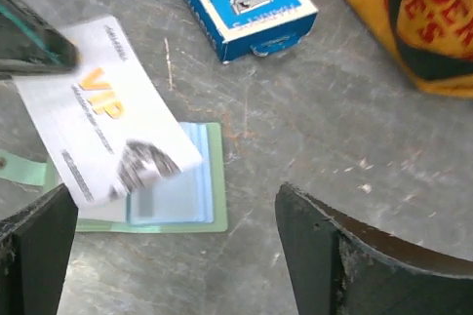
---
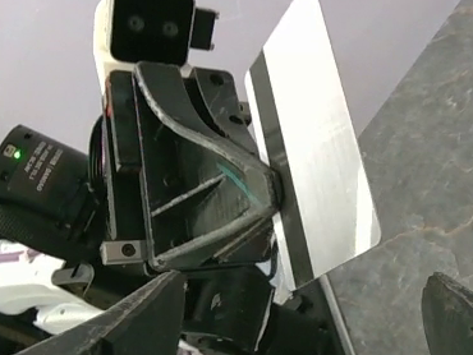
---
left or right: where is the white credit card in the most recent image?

Right

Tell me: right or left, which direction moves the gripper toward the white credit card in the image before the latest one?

Left

